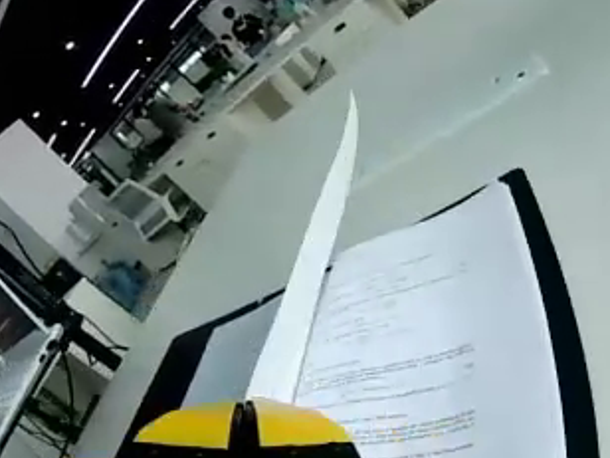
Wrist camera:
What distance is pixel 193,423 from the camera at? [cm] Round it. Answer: Looks like 9 centimetres.
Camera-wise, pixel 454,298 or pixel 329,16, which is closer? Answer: That's pixel 454,298.
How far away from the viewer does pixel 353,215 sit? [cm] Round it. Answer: Depth: 46 centimetres.
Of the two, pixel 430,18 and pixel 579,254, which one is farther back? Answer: Pixel 430,18 is further away.
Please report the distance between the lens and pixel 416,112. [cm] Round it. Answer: About 52 centimetres from the camera.
